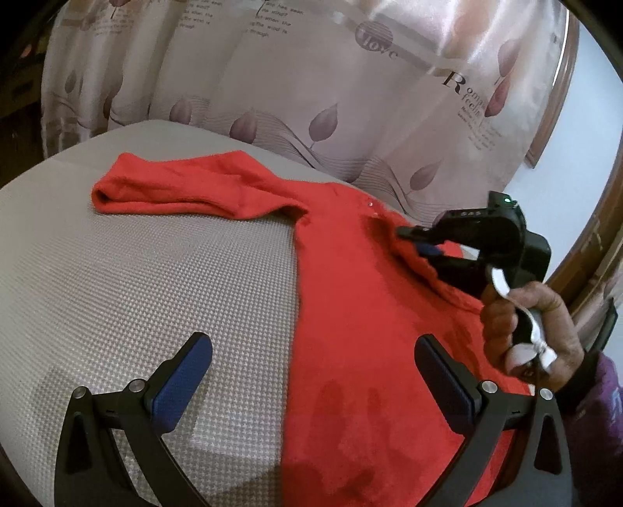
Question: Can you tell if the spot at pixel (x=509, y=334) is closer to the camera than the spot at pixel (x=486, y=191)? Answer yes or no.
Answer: Yes.

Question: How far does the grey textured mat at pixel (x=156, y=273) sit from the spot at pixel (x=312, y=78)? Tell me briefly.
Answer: Best guess: 0.453 m.

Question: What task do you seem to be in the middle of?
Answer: Folding a garment

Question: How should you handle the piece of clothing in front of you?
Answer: Pinch the fabric gently near its edges and move it slowly so it stays flat and doesn't bunch up.

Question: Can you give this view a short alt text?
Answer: A red garment lies on a pale textured surface while a hand holds a black gripper device over it, with leaf-patterned fabric behind.

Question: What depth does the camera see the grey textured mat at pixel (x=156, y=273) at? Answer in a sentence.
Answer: The grey textured mat at pixel (x=156, y=273) sits about 0.152 m away.

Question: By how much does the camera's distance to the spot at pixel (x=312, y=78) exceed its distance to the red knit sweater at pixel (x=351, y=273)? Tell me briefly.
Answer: 0.147 m more distance.

